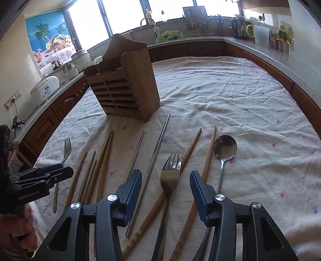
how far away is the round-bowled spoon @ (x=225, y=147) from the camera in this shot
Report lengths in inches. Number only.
6.3

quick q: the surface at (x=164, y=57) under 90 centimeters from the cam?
no

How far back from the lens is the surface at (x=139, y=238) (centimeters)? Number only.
11.1

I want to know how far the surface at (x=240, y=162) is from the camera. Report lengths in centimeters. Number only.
14.9

